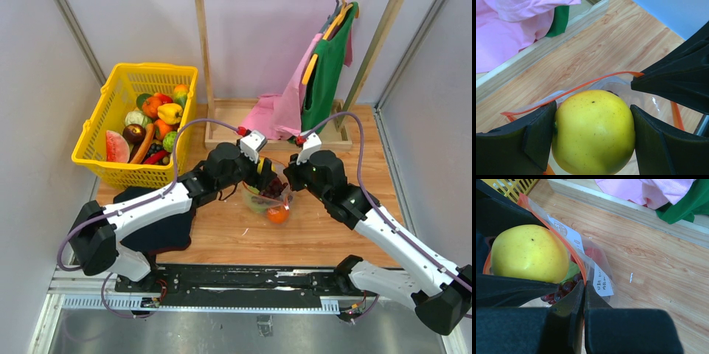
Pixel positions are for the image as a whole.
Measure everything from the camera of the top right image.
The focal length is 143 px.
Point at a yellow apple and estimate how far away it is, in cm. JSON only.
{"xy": [592, 131], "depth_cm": 10.0}
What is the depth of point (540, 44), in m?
0.36
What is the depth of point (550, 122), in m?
0.12
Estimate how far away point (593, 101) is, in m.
0.11
